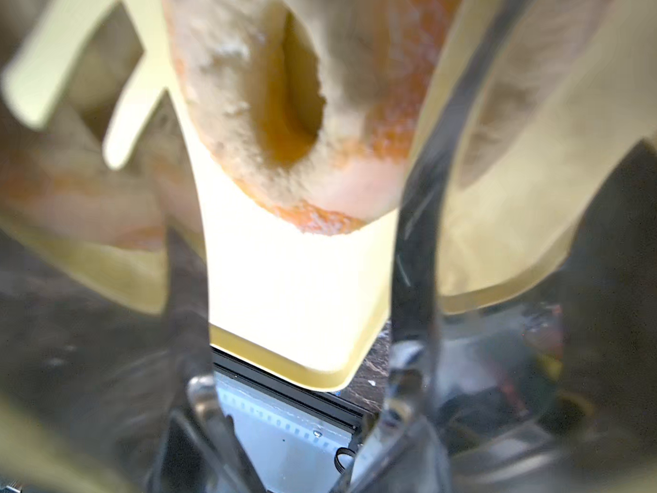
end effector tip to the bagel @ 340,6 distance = 99 mm
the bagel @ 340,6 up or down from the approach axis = up
